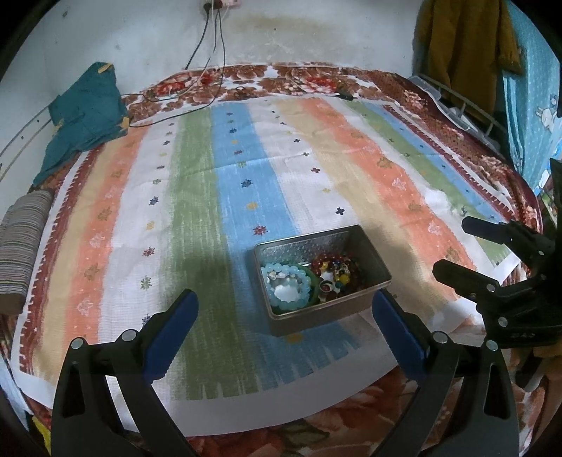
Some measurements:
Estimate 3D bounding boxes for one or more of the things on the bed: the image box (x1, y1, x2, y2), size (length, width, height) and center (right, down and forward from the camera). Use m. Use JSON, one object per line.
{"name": "rectangular metal tray", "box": [254, 225, 391, 336], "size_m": [0.146, 0.106, 0.063], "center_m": [0.046, 0.062, 0.253]}

